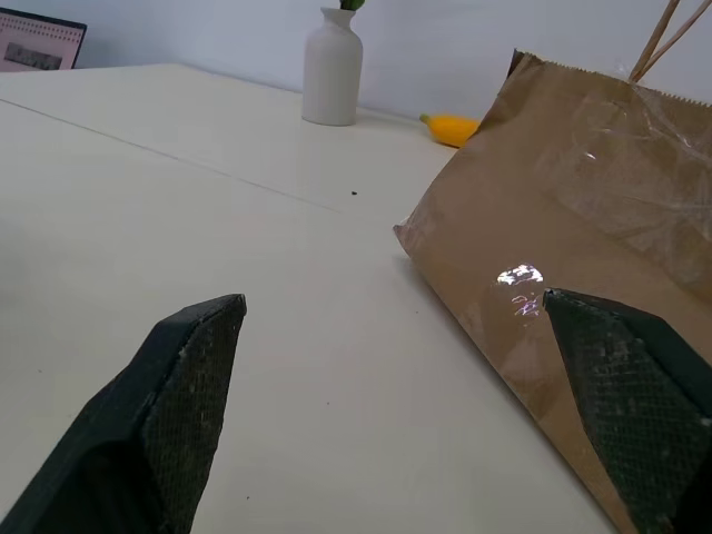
Tell me the distance from the viewpoint to pixel (596, 431). No need to be exact. Tell me briefly.
About 3 inches from the camera.
Tell me if pixel (640, 274) is beyond 4 inches from the camera.
Yes
Where along the depth axis is pixel (455, 204), counting from the camera? No need to be exact. Tell me briefly.
10 inches or so.
Report the depth value at pixel (514, 98). No need to be exact. Tell me briefly.
Roughly 9 inches from the viewpoint.
Depth-wise, pixel (338, 76) or pixel (629, 234): which comes first? Tell me briefly.
Pixel (629, 234), I think.
